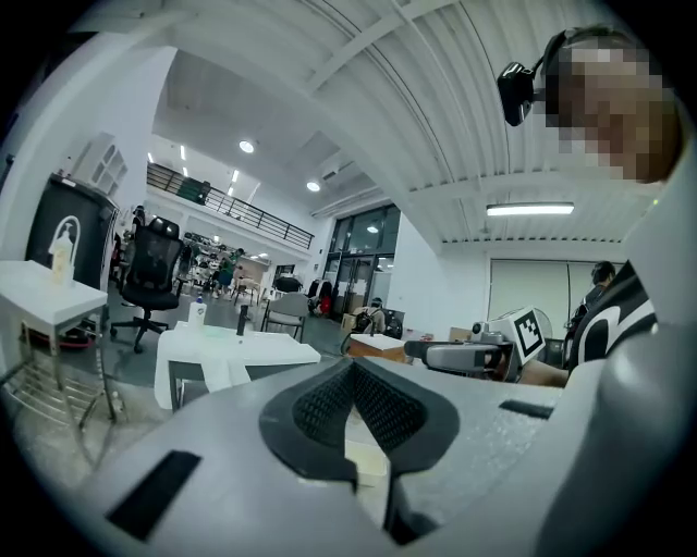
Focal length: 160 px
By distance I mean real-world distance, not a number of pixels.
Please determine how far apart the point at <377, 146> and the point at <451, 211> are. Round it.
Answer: 1.9 metres
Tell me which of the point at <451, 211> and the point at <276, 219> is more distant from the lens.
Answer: the point at <276, 219>
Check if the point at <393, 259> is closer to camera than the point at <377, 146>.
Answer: no
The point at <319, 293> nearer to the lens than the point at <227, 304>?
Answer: no
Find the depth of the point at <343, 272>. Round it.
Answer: 6.5 metres
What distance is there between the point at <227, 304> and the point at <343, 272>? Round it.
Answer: 4.1 metres
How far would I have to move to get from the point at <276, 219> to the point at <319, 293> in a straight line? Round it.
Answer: 3.8 metres
